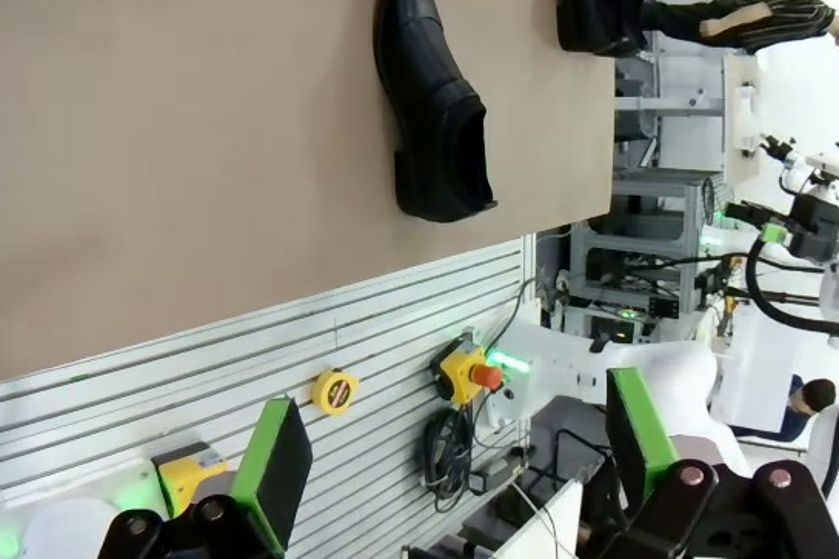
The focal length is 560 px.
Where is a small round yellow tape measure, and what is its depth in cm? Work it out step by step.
Position in the image: (333, 390)
Opposite edges: (324, 410), (343, 371)
Size in the image = sqrt((343 - 324)^2 + (410 - 371)^2) = 43 px
Physical size: about 5.9 cm
Depth = focal length * physical size / size in the image = 560 * 5.9 / 43 = 76.8 cm
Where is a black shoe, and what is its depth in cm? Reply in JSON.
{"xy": [439, 160], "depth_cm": 54.2}
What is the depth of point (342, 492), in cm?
77.9
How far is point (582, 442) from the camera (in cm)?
324.1
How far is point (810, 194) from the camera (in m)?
0.679
